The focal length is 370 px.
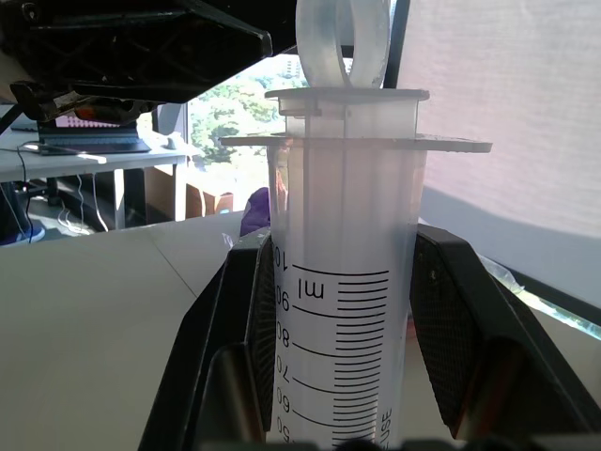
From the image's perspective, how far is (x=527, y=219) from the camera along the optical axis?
687 millimetres

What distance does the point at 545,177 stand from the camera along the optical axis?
647mm

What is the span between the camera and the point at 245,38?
8.9 centimetres

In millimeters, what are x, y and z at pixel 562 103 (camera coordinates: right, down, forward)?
(447, -203, 611)

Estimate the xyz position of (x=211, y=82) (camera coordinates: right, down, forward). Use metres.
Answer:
(-0.022, -0.037, 0.095)

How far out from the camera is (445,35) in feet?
2.501

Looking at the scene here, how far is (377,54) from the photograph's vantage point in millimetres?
78

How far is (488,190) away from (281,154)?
76.5 cm

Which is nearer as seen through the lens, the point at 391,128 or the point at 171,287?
the point at 391,128

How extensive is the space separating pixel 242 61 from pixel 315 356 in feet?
0.243

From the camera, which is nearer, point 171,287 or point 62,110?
point 62,110

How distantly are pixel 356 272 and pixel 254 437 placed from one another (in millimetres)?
38

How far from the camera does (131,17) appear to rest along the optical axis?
0.308ft

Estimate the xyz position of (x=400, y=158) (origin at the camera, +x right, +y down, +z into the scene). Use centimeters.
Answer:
(2.2, -1.4, 7.7)

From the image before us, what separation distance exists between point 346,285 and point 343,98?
0.039 m

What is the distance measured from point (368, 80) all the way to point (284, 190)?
0.099 ft

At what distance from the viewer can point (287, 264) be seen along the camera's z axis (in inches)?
3.39

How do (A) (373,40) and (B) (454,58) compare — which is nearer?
(A) (373,40)

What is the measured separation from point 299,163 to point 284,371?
0.171 ft

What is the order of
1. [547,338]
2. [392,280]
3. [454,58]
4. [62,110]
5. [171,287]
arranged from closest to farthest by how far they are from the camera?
[547,338], [392,280], [62,110], [171,287], [454,58]

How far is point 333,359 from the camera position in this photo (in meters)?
0.086

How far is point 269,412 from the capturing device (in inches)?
2.95

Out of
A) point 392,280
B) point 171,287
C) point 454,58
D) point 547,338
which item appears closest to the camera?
point 547,338
